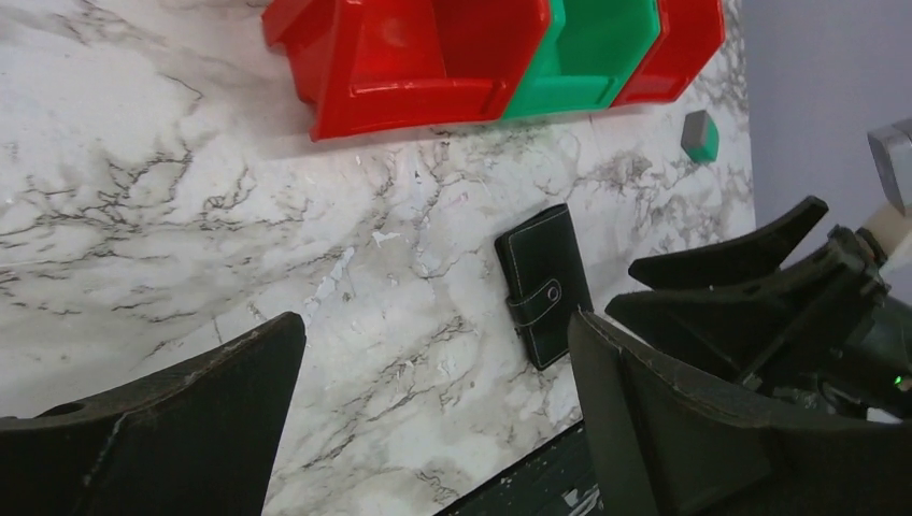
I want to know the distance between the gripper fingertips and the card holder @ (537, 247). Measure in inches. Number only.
7.2
